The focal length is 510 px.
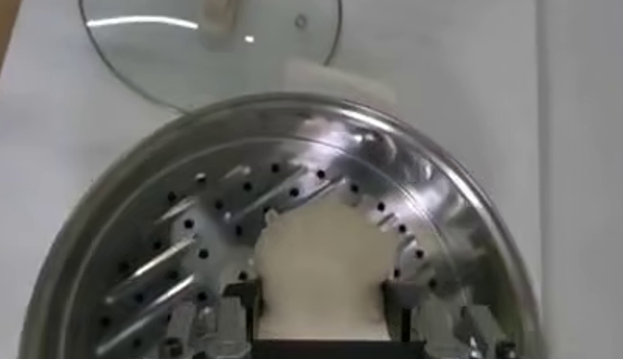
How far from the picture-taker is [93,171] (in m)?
0.479

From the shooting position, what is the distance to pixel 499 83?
24.17 inches

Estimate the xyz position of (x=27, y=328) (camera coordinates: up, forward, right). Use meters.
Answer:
(-0.074, 0.248, -0.141)

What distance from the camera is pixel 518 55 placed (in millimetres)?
630

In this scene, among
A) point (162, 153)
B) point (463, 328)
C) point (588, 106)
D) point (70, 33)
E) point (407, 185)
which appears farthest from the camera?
point (588, 106)

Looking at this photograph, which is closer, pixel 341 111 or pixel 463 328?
pixel 463 328

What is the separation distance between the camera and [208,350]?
153 millimetres

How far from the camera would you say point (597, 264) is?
51.0 centimetres

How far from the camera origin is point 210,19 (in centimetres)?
50.5

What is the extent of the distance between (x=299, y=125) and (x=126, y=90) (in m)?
0.244

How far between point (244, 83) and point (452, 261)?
287 millimetres

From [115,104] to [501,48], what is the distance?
1.487 feet

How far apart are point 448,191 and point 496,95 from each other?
32.4cm

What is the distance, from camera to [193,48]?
0.525 m

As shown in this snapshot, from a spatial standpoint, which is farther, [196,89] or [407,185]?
[196,89]

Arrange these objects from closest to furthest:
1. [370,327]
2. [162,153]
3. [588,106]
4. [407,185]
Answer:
1. [370,327]
2. [162,153]
3. [407,185]
4. [588,106]

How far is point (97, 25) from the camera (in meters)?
0.507

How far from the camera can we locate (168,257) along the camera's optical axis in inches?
13.32

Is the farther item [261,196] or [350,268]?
[261,196]

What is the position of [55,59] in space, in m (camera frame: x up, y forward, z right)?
(0.119, 0.493, -0.254)

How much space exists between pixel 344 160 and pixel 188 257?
0.422 feet

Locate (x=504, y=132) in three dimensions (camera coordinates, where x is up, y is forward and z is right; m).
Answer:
(0.055, 0.599, 0.225)

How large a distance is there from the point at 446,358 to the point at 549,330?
1.552ft
